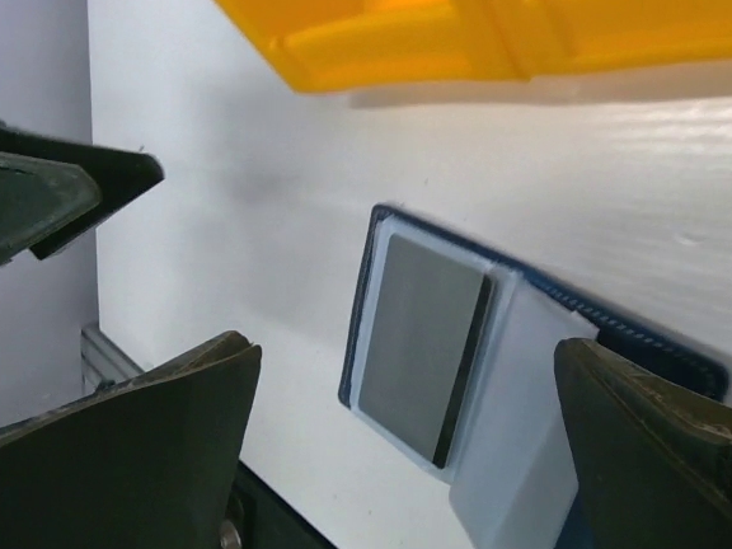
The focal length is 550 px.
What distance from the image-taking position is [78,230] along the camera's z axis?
28.0 centimetres

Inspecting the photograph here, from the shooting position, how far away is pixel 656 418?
0.278 ft

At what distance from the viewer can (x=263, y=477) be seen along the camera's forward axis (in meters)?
0.364

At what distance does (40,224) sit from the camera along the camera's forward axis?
0.673 ft

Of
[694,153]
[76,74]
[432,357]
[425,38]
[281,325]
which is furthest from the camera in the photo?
[76,74]

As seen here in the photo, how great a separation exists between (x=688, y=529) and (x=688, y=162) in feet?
0.373

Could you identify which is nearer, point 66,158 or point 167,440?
point 167,440

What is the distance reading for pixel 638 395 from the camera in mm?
93

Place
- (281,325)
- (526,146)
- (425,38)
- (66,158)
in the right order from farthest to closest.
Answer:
1. (281,325)
2. (66,158)
3. (526,146)
4. (425,38)

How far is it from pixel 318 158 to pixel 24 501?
240 mm

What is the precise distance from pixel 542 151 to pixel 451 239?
0.173 ft

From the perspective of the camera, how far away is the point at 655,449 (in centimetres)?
8.4

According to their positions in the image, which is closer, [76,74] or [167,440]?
[167,440]

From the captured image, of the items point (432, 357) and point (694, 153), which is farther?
point (432, 357)

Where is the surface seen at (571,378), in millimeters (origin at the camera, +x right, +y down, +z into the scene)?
(51, 25, 130)

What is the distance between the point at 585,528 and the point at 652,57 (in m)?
0.142

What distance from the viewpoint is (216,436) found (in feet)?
0.397

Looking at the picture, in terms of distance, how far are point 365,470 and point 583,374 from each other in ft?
0.610

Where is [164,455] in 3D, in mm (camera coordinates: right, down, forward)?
(-34, 31, 97)

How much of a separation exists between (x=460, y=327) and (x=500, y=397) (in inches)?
1.20

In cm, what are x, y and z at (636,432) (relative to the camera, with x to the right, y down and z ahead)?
(4.7, 2.8, 9.2)

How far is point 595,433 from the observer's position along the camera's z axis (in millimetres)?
112

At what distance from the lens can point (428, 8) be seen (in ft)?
0.527
